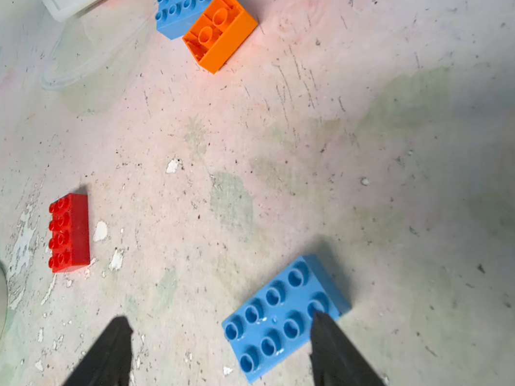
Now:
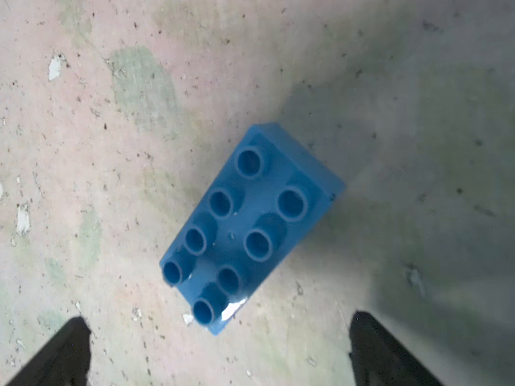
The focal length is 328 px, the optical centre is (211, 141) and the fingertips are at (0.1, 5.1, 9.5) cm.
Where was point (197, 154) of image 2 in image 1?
[259, 257]
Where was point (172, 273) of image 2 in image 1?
[230, 332]
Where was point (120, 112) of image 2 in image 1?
[212, 211]
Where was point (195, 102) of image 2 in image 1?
[265, 223]
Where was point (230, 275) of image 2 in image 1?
[268, 344]
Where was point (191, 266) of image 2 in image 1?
[243, 331]
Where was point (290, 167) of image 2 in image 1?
[319, 287]
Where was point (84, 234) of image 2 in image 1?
[163, 286]
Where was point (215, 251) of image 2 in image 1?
[261, 326]
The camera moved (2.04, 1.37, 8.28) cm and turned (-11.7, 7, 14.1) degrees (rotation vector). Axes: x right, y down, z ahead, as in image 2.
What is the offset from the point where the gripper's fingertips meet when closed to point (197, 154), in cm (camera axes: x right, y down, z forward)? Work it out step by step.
Same point in image 1: (259, 257)
Lens distortion: small
With the camera's turn undone = (259, 257) rotated by (11.7, -7, -14.1) degrees = (235, 176)
Shift in x = 235 − 197 = 38 px
Pixels from centre = 235 − 211 = 24 px
Depth = (focal length × move right − pixels from centre × move ahead) / shift = (328 × 2.04 − 24 × 8.28) / 38 = (669.12 − 198.72) / 38 = 470.4 / 38 = 12.4 cm
Right of the camera = (x − centre x) × depth / focal length = (197 − 211) × 12.4 / 328 = -0.5 cm
Down from the camera = (y − centre y) × depth / focal length = (154 − 141) × 12.4 / 328 = 0.5 cm
From the fingertips = (right, down, depth) − fingertips = (-0.5, 0.5, 12.4) − (0.1, 5.1, 9.5) = (-0.6, -4.6, 2.9) cm
Between the fingers? no
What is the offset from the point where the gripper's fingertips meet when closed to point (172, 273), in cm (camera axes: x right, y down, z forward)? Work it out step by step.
Same point in image 1: (230, 332)
Lens distortion: small
With the camera's turn undone = (230, 332) rotated by (11.7, -7, -14.1) degrees = (224, 246)
Shift in x = 224 − 172 = 52 px
Pixels from centre = 224 − 211 = 13 px
Depth = (focal length × move right − pixels from centre × move ahead) / shift = (328 × 2.04 − 13 × 8.28) / 52 = (669.12 − 107.64) / 52 = 561.48 / 52 = 10.8 cm
Right of the camera ≈ -1.3 cm
Down from the camera ≈ 4.1 cm
From the fingertips = (right, down, depth) − fingertips = (-1.3, 4.1, 10.8) − (0.1, 5.1, 9.5) = (-1.4, -1.0, 1.3) cm
Between the fingers? no
